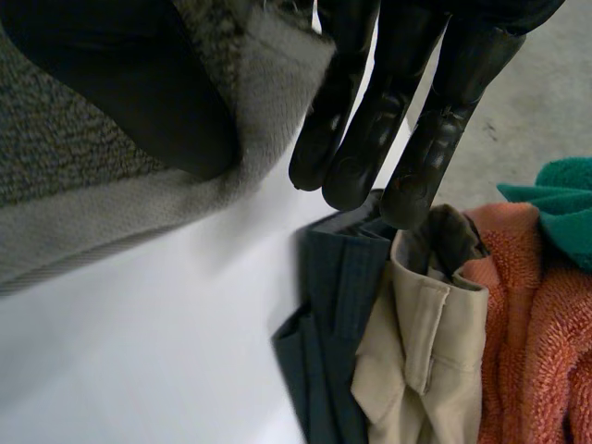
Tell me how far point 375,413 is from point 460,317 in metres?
0.07

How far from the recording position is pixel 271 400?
20.1 centimetres

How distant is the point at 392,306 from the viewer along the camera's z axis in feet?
0.67

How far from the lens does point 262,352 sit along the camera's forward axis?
20.1 centimetres

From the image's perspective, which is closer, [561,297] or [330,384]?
[561,297]

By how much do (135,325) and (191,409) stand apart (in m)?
0.05

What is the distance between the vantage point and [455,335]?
166 millimetres

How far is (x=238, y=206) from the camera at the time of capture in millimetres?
205

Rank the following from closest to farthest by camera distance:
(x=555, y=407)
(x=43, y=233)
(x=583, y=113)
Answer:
1. (x=43, y=233)
2. (x=555, y=407)
3. (x=583, y=113)

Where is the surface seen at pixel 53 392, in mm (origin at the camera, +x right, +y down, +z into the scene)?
(-78, 57, 118)

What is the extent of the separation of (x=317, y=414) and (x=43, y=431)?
0.452 ft

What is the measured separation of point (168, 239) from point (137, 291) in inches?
1.07

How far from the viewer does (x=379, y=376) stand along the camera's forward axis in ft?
0.62

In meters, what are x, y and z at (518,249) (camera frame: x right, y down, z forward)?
(0.113, 0.015, 0.181)

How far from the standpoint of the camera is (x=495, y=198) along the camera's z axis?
54.3 centimetres

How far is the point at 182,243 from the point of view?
0.557 feet

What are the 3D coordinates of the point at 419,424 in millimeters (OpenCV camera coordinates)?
(64, 104, 183)

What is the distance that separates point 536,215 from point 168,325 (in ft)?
0.61

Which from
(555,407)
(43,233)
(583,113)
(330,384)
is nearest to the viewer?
(43,233)

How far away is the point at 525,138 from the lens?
0.50m

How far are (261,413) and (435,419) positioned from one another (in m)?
0.09

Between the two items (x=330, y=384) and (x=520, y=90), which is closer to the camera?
(x=330, y=384)

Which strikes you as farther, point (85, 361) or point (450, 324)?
point (450, 324)
